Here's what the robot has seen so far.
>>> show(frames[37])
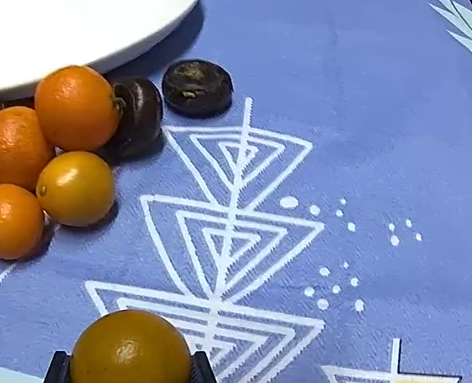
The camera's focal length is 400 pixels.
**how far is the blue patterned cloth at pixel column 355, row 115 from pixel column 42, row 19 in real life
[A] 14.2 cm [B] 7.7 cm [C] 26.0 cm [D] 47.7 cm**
[C] 26.0 cm

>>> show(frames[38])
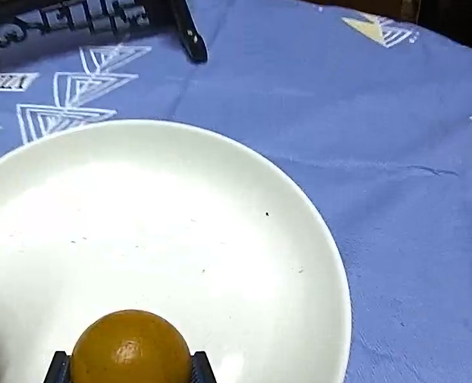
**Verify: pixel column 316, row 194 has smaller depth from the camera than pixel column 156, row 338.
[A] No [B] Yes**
[A] No

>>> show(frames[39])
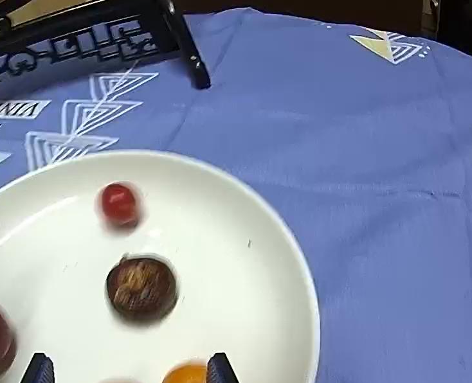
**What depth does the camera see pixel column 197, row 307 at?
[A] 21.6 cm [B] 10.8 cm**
[A] 21.6 cm

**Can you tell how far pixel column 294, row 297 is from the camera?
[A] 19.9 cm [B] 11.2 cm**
[A] 19.9 cm

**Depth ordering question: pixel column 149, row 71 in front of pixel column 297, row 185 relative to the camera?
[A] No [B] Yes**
[A] No

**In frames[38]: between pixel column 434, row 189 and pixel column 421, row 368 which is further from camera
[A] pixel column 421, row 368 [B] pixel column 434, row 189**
[B] pixel column 434, row 189

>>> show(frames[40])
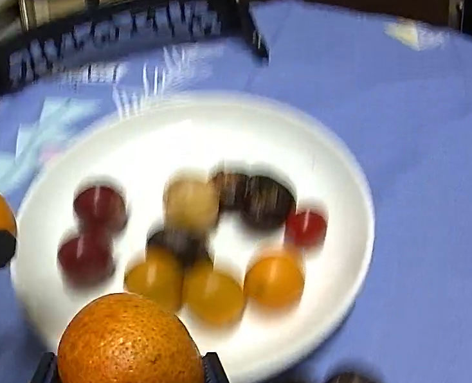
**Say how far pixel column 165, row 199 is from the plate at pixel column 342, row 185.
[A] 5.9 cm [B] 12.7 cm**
[B] 12.7 cm

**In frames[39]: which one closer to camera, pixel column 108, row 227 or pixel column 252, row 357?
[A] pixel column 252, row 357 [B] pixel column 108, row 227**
[A] pixel column 252, row 357

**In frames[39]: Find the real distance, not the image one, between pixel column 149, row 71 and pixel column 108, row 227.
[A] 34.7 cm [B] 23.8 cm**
[B] 23.8 cm

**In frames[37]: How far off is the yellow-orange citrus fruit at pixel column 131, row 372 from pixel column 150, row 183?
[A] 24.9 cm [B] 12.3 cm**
[B] 12.3 cm

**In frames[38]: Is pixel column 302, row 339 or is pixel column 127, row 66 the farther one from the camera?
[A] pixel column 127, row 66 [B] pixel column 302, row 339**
[A] pixel column 127, row 66

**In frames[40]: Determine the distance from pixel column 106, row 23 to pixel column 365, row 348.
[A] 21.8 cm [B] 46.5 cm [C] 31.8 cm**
[B] 46.5 cm

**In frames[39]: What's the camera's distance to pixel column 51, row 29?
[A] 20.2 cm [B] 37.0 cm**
[B] 37.0 cm

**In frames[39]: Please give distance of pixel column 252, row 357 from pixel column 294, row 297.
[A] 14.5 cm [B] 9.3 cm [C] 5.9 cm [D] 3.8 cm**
[D] 3.8 cm

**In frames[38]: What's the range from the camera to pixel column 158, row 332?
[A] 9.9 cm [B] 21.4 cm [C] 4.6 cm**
[A] 9.9 cm

